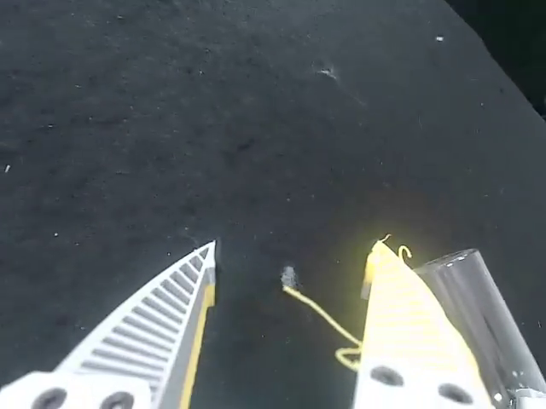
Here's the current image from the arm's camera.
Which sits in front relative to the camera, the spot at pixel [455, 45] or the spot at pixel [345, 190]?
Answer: the spot at pixel [345, 190]
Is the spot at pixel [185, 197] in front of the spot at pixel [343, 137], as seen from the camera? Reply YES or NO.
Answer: YES
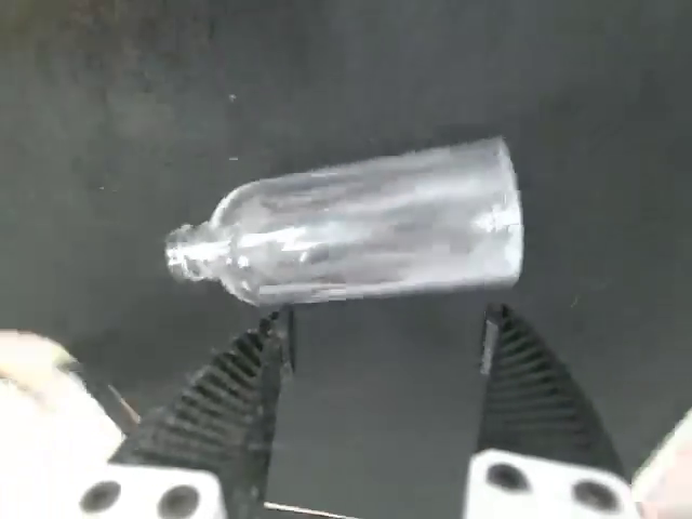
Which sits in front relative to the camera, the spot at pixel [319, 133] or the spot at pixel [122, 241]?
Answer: the spot at pixel [319, 133]
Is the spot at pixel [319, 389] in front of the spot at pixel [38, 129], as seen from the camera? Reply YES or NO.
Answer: NO
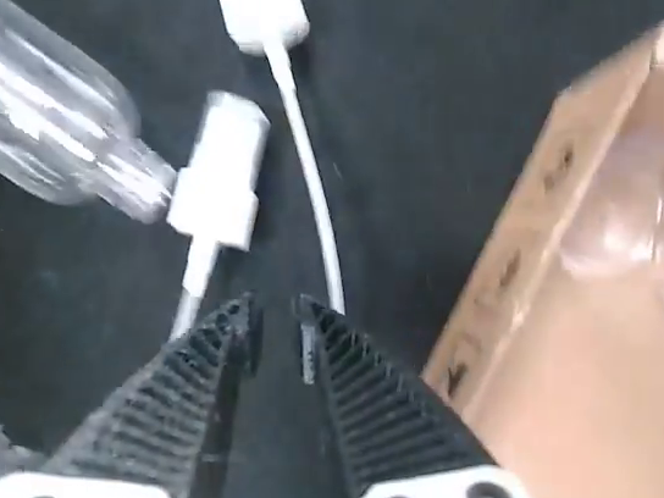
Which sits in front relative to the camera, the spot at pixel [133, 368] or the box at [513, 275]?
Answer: the box at [513, 275]
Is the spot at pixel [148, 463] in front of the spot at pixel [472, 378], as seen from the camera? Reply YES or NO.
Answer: YES
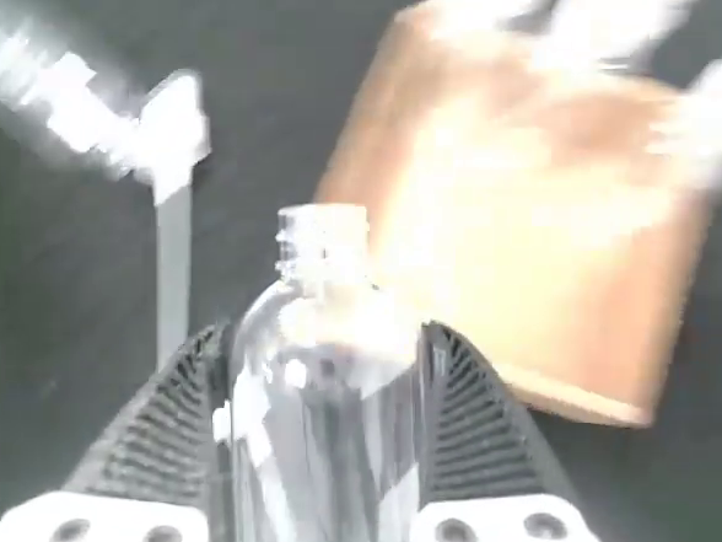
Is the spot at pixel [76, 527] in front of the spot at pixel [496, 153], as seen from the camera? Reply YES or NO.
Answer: YES
